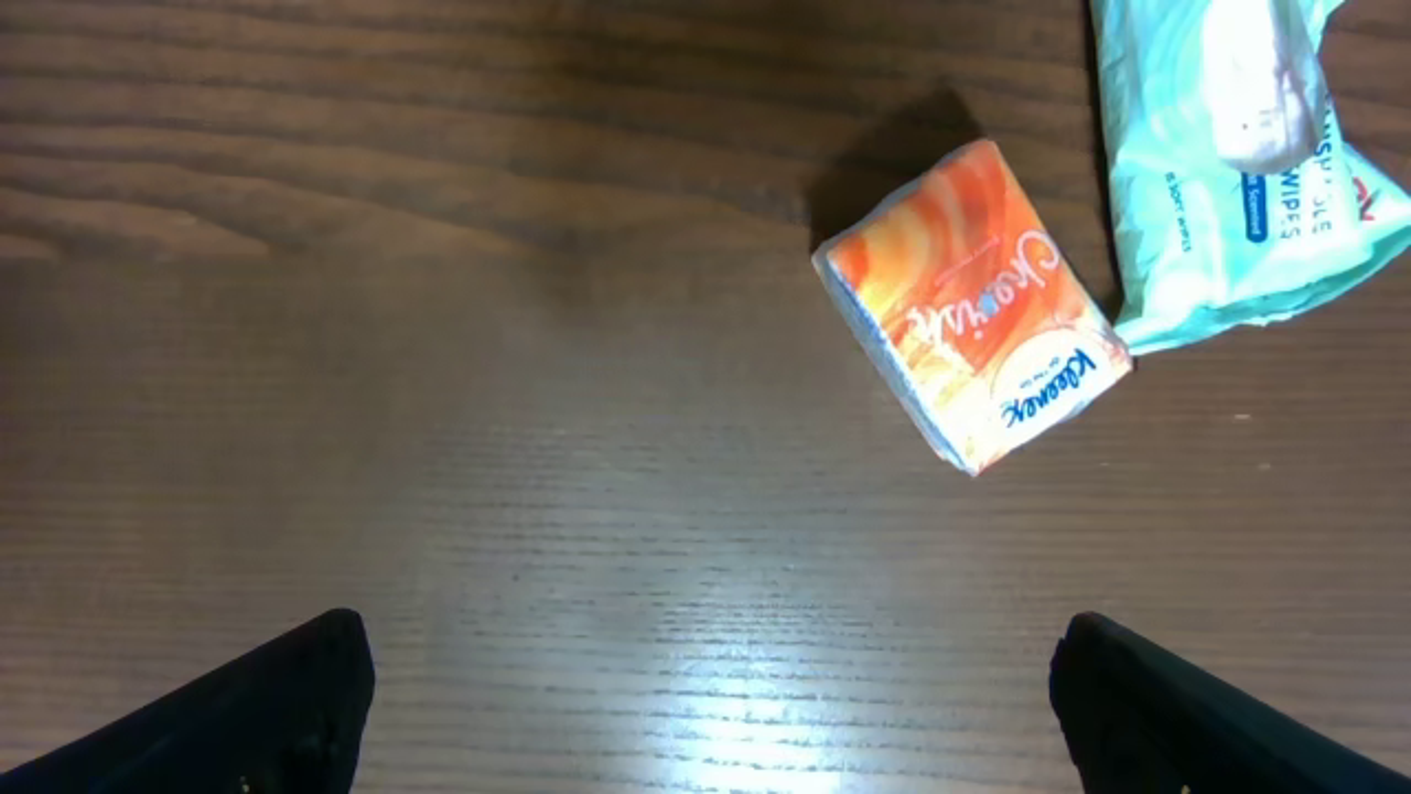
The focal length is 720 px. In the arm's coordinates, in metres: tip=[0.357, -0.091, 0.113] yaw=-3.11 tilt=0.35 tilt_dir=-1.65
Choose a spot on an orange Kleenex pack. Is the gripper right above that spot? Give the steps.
Orange Kleenex pack: pixel (997, 351)
Where the gripper would land: (692, 468)
Gap right in the image ~ 0.076 m
Gap up in the image ~ 0.038 m
Image right, in the arm's axes = (cos(yaw), sin(yaw)) = (cos(-3.11), sin(-3.11)) = (-1.000, -0.032)
Image up, in the arm's axes = (-sin(yaw), cos(yaw)) = (0.032, -1.000)
Move = gap right * image right + gap up * image up = 0.076 * (-1.000, -0.032) + 0.038 * (0.032, -1.000) = (-0.075, -0.040) m
New position = tip + move = (0.357, -0.091) + (-0.075, -0.040) = (0.282, -0.131) m
Length of the move = sqrt((-0.075)**2 + (-0.040)**2) = 0.085 m
Lined up (within 0.02 m)? 0.085 >= 0.02, so no
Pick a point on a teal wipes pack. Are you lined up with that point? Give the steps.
Teal wipes pack: pixel (1246, 243)
Where the gripper would land: (692, 468)
Gap right in the image ~ 0.139 m
Gap up in the image ~ 0.066 m
Image right, in the arm's axes = (cos(yaw), sin(yaw)) = (cos(-3.11), sin(-3.11)) = (-1.000, -0.032)
Image up, in the arm's axes = (-sin(yaw), cos(yaw)) = (0.032, -1.000)
Move = gap right * image right + gap up * image up = 0.139 * (-1.000, -0.032) + 0.066 * (0.032, -1.000) = (-0.137, -0.070) m
New position = tip + move = (0.357, -0.091) + (-0.137, -0.070) = (0.220, -0.161) m
Length of the move = sqrt((-0.137)**2 + (-0.070)**2) = 0.154 m
Lined up (within 0.02 m)? 0.154 >= 0.02, so no
